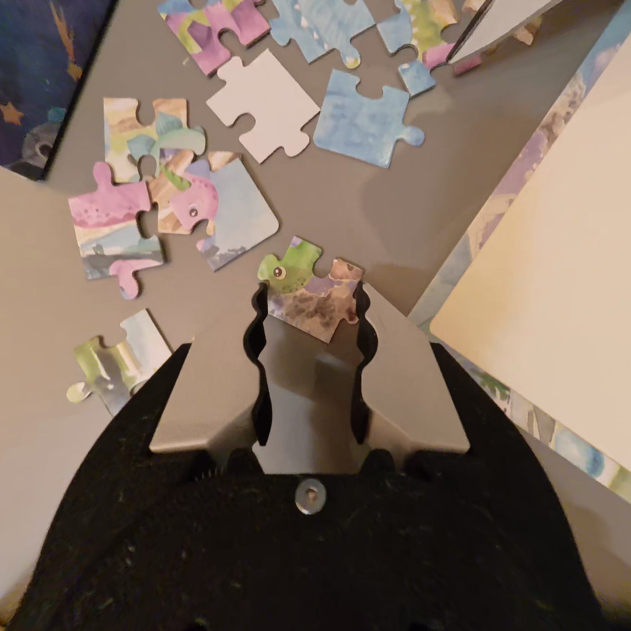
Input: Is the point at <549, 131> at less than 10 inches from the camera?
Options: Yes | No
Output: Yes
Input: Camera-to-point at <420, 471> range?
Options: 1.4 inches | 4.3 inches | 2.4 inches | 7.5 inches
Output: 2.4 inches
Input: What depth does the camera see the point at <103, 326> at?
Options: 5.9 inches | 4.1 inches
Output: 5.9 inches
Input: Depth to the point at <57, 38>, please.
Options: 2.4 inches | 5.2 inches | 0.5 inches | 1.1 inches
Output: 5.2 inches
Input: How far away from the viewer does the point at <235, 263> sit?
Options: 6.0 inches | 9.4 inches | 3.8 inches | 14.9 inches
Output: 6.0 inches
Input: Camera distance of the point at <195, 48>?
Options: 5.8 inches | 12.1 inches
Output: 5.8 inches
